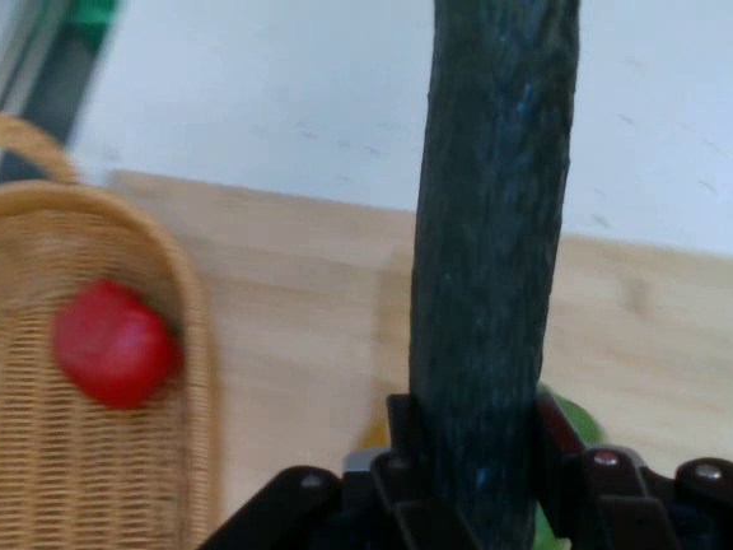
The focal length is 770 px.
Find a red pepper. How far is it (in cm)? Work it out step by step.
Pixel: (113, 345)
Edges: (70, 300), (158, 392)
Apparent size = √((158 − 70)² + (392 − 300)²) = 127 px
Physical size ≈ 7.5 cm
Distance = focal length × physical size / apparent size = 770 × 7.5 / 127 = 45.5 cm
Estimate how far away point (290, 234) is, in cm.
51.1
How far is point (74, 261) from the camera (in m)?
0.522
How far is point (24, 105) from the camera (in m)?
0.665
